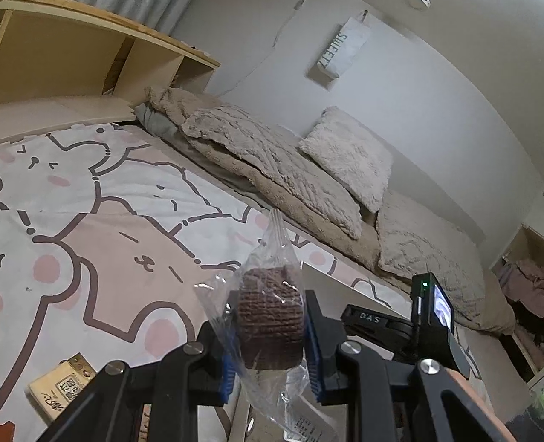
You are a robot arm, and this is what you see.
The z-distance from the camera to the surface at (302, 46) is 97.7cm.
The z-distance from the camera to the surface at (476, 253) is 99.6cm.
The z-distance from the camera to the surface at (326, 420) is 26.1cm.
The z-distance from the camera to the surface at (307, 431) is 23.7cm.
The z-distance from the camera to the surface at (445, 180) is 109.8cm.
